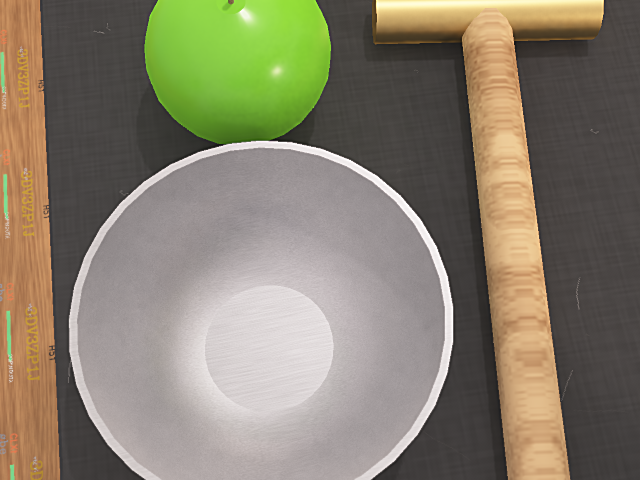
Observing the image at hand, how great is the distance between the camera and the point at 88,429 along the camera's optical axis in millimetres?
360

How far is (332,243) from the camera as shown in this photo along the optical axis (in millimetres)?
371

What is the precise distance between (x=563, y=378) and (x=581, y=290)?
4.2 cm

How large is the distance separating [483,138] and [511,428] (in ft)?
0.43

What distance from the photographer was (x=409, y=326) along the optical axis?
348 mm

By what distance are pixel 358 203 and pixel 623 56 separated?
0.573 feet

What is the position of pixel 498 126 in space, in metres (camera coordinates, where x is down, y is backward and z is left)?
(-0.052, -0.383, -0.082)

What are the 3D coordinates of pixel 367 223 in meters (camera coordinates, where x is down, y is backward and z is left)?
(-0.007, -0.356, -0.020)

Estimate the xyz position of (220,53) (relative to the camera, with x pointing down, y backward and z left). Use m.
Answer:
(-0.076, -0.340, 0.040)

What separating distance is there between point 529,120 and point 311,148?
0.433 feet

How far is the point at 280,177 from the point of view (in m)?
0.36

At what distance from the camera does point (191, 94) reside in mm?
350

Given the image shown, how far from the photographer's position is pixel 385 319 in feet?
1.18

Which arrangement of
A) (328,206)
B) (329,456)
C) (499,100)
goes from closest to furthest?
(329,456) → (328,206) → (499,100)

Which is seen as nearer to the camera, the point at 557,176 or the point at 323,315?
the point at 323,315

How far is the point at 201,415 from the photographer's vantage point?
355mm

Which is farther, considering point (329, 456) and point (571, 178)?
point (571, 178)

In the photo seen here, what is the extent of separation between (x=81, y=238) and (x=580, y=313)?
23.2 centimetres

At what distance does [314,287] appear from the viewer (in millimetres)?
377

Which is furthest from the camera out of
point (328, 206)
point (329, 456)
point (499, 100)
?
point (499, 100)

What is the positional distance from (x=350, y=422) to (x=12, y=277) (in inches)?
37.88

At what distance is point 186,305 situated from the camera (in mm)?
371

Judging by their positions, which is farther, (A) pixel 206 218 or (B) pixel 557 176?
(B) pixel 557 176
